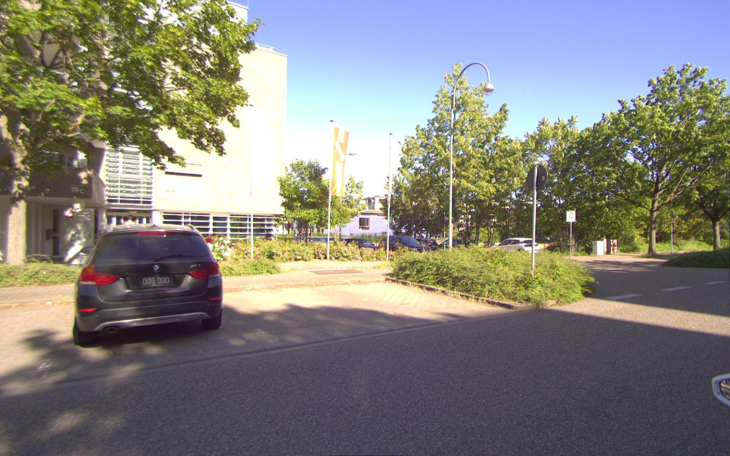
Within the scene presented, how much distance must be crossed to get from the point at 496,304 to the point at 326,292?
3.70 metres

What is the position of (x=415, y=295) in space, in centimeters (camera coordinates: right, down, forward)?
(109, 142, 853)

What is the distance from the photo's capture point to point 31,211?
54.4ft

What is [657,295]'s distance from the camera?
30.1 ft

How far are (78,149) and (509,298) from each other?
51.0 feet

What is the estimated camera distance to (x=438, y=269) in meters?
9.95

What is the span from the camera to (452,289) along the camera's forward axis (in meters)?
8.83

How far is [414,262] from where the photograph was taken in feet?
35.0

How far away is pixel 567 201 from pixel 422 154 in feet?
40.1

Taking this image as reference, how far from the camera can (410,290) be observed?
356 inches

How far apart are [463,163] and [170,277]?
57.1ft

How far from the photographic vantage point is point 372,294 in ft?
27.6

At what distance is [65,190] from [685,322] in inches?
707

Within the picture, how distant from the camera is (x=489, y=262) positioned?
9186 millimetres

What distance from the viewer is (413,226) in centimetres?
4443

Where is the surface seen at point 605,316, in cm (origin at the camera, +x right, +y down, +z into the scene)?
(429, 149, 674)

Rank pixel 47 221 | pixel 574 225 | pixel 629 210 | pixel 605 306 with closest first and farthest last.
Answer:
pixel 605 306
pixel 47 221
pixel 574 225
pixel 629 210

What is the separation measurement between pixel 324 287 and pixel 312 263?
4371mm

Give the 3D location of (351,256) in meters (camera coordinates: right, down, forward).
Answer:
(-0.75, 1.12, 16.94)

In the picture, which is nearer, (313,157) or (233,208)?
(313,157)

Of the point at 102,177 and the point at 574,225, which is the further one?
the point at 574,225

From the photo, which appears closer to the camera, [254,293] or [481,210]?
[254,293]

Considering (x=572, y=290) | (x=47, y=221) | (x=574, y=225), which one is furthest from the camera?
(x=574, y=225)
